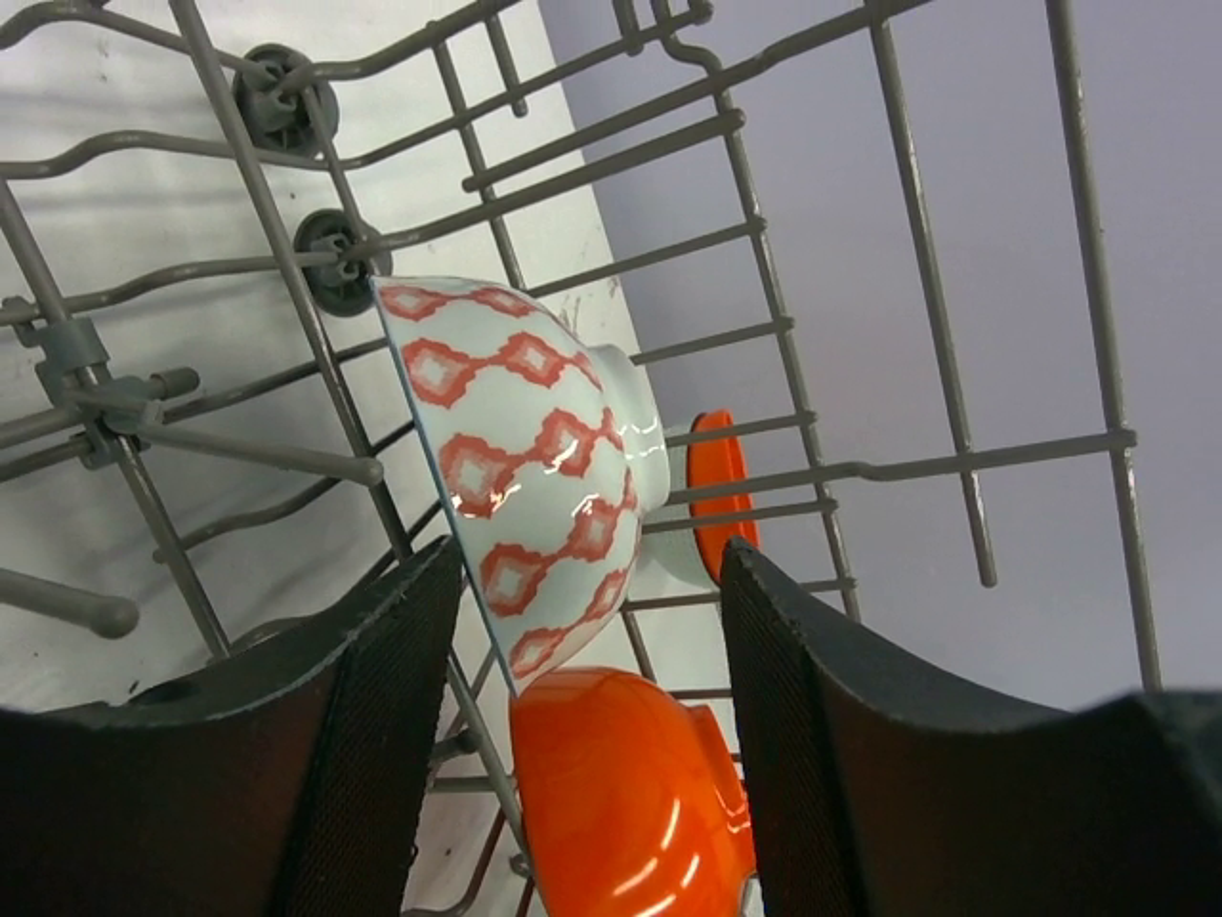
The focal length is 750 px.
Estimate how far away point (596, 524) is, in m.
0.16
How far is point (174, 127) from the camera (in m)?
0.22
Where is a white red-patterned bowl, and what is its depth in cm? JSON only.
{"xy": [537, 425], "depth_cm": 14.8}
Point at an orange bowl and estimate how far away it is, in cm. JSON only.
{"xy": [634, 801], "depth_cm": 19.9}
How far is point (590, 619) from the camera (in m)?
0.17
